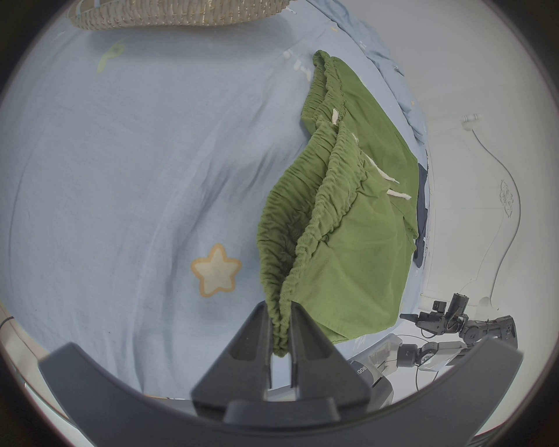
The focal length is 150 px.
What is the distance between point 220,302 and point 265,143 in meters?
0.130

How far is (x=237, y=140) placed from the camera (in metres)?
0.105

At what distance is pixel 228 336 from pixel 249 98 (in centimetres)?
20.0

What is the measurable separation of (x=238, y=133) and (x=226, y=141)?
12 mm

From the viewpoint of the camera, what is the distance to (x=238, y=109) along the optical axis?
0.103 meters

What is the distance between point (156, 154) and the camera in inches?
2.94

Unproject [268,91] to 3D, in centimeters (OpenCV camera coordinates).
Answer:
(-1.0, -12.6, 11.6)

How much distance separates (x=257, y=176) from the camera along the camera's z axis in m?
0.115

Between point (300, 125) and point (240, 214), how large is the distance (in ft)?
0.360

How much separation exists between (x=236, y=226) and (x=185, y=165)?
0.180 ft

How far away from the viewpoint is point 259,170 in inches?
4.57

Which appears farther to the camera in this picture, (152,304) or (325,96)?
(325,96)

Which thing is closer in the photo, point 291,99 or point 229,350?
point 229,350

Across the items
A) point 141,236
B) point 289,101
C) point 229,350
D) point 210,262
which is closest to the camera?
point 229,350

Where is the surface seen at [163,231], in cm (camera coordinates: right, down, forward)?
(-7.1, 0.5, 7.9)

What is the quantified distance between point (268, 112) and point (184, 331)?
19.0 cm

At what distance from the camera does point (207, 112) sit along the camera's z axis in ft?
0.295

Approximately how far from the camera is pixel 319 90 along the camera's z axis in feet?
0.459

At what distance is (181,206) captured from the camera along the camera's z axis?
0.281ft

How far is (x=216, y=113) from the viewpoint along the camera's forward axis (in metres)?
0.094

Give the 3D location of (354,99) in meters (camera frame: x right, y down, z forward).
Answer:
(0.097, -0.162, 0.149)

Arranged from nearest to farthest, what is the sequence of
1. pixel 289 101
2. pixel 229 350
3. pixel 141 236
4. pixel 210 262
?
pixel 229 350 → pixel 141 236 → pixel 210 262 → pixel 289 101
